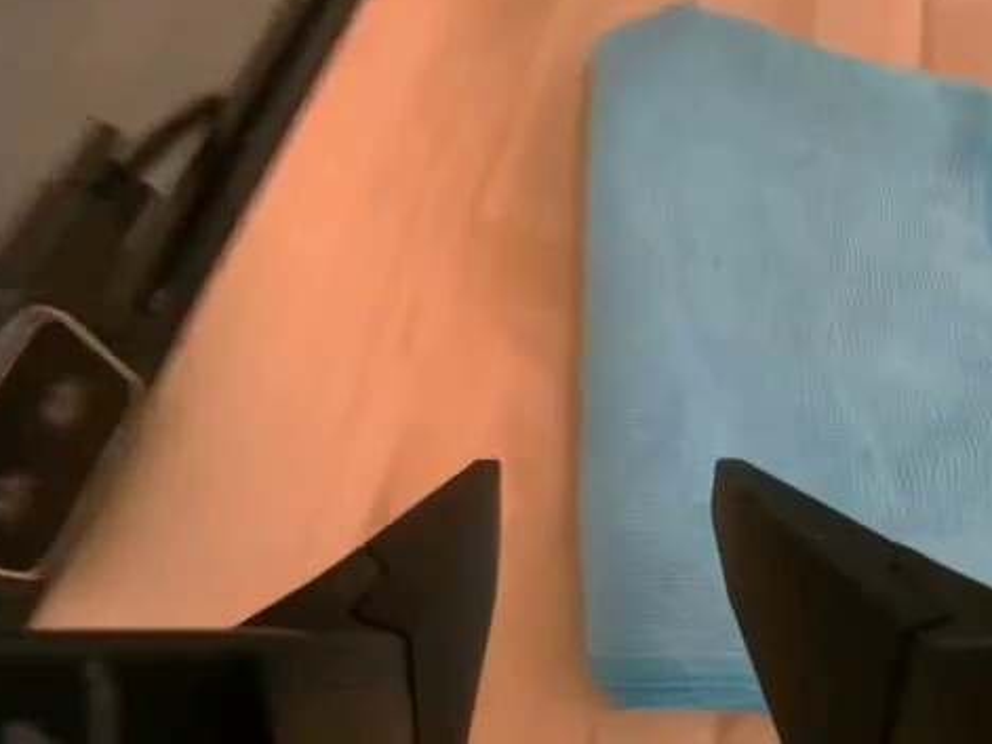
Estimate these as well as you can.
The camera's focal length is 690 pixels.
(1) Horizontal alignment with the blue towel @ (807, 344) requires moving which way, left or right?
1. right
2. left
Solution: 1. right
(2) In gripper-forward terms, how far away is the blue towel from the tips?
1. 2.7 in
2. 8.9 in
3. 4.0 in
4. 6.0 in
Solution: 3. 4.0 in
